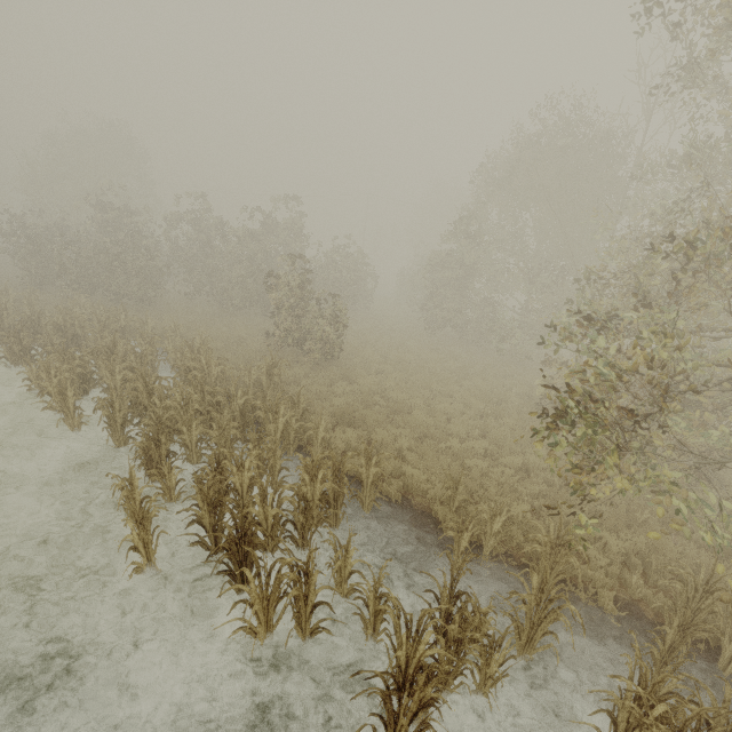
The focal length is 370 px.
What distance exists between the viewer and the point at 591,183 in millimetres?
15867

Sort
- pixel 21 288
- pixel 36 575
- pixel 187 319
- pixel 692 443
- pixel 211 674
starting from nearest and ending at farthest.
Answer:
pixel 211 674 → pixel 36 575 → pixel 692 443 → pixel 187 319 → pixel 21 288

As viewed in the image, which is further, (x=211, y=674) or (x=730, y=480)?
(x=730, y=480)

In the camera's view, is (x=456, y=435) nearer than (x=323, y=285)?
Yes

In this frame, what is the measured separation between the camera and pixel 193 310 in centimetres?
2223

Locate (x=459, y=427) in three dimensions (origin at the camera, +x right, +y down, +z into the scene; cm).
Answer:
(280, 184, 1098)

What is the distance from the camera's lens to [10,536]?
6.82 meters

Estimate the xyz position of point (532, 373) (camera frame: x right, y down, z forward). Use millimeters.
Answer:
(8064, 360, 17734)

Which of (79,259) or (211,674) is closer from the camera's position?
(211,674)

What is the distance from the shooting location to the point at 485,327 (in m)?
22.4

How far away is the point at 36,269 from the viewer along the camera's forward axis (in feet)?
74.2

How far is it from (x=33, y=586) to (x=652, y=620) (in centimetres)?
1015

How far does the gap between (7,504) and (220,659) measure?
5.97m

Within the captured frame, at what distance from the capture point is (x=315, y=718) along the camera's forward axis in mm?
4570

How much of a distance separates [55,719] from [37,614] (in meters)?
1.79

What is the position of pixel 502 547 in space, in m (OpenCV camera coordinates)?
(2.70, 3.58, 7.23)

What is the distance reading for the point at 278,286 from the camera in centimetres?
1616

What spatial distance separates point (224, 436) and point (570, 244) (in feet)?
50.5

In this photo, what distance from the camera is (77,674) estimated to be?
482 cm

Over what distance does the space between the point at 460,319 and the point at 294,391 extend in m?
13.1

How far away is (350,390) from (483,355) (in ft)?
32.5

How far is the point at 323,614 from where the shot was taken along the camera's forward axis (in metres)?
5.81

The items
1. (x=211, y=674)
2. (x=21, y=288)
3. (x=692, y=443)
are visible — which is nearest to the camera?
(x=211, y=674)
